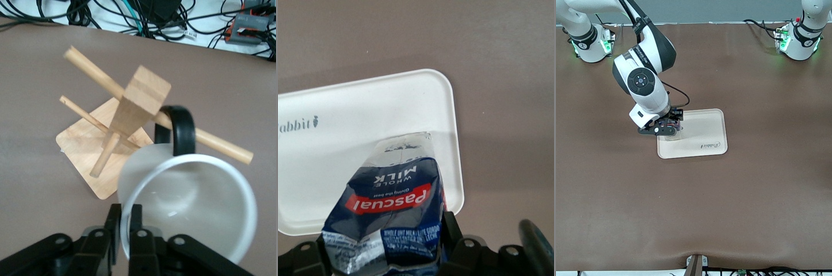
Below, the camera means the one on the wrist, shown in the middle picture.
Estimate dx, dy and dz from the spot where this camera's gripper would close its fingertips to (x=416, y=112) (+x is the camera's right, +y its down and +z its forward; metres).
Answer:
(0.016, -0.094, 0.131)

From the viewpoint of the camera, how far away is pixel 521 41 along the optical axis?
0.914 feet

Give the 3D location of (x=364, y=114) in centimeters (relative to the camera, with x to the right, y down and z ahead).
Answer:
(-6.9, -3.1, 29.3)

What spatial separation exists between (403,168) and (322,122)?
0.184 meters

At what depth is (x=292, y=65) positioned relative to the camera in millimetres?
279

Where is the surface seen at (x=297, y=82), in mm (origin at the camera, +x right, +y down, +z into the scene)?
(-155, -73, 285)

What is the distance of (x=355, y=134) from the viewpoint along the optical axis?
300 millimetres

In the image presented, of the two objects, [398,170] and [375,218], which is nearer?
[375,218]

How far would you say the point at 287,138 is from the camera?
0.301 meters

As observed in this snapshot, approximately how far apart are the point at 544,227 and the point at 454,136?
209 millimetres

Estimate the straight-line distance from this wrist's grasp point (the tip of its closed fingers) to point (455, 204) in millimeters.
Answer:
187

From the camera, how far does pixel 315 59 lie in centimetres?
27.8

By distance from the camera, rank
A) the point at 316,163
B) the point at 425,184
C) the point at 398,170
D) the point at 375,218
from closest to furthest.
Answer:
the point at 375,218, the point at 425,184, the point at 398,170, the point at 316,163

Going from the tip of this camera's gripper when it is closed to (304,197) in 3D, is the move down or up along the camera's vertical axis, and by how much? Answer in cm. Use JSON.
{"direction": "down", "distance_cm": 3.0}

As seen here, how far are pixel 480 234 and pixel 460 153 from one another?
14.4 cm

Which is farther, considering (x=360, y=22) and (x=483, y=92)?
(x=483, y=92)

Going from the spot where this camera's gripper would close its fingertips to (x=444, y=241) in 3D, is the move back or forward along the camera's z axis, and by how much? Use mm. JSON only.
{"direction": "back", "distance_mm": 29}

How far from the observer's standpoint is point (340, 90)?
28.4cm

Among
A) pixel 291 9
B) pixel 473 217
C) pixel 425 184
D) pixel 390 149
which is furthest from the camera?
pixel 473 217

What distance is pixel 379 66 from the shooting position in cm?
28.7

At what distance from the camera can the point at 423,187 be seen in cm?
13.2

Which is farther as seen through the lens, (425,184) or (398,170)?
(398,170)

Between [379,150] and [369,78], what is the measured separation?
0.112 m

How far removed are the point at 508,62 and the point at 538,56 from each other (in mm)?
36

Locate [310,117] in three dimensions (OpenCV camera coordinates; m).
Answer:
(-0.141, -0.027, 0.293)

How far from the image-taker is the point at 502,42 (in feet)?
0.917

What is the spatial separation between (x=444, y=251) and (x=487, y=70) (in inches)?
9.22
